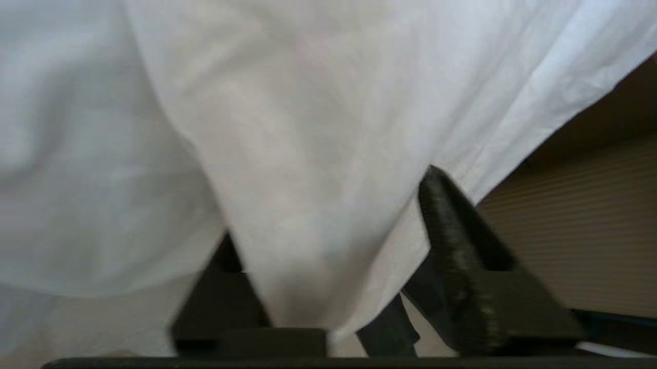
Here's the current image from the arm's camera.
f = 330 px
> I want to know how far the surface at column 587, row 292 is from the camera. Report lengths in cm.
55.1 cm
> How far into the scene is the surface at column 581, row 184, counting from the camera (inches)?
19.9 in
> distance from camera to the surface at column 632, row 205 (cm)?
46.1 cm
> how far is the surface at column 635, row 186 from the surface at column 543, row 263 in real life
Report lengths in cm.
20.6 cm
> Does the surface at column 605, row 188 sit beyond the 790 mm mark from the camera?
Nope
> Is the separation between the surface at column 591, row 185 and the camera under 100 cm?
Yep
